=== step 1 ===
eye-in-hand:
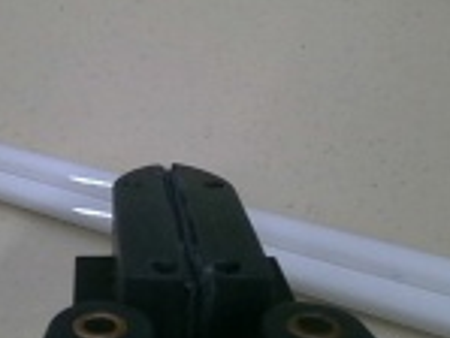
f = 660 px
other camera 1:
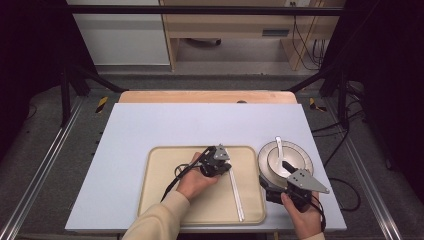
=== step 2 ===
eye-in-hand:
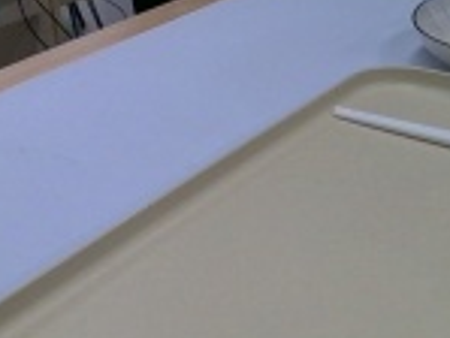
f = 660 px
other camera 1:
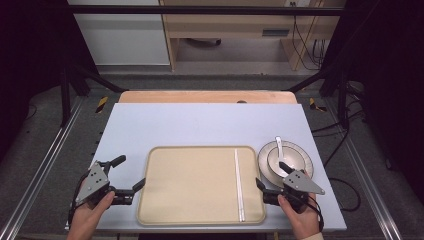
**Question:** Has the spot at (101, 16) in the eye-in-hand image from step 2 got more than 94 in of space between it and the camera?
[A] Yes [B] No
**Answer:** B

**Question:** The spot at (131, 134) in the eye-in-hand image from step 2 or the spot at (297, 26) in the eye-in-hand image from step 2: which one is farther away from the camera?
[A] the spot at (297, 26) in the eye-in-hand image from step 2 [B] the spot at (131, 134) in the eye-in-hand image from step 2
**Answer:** A

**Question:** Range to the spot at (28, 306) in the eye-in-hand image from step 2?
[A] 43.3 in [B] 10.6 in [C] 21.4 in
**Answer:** B

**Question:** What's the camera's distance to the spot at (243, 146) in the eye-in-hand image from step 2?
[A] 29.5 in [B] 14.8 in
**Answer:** B

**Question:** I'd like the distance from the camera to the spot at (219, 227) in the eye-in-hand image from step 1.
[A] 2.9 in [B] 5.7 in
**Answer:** A

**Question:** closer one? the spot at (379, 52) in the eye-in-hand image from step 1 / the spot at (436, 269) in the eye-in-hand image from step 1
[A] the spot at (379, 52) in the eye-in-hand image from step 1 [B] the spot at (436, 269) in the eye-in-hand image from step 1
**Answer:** B

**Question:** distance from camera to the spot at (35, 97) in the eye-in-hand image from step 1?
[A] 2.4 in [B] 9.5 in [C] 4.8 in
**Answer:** C

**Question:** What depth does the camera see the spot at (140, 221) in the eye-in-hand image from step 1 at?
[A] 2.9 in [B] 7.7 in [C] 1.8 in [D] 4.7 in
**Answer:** A

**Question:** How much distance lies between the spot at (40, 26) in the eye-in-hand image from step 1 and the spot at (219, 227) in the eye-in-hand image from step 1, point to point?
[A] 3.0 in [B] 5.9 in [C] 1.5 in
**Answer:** A

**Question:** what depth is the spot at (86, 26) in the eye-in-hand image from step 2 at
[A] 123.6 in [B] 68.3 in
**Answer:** B

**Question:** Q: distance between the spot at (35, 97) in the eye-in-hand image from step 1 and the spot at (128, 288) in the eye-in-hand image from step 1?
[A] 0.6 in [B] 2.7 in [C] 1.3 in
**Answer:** B

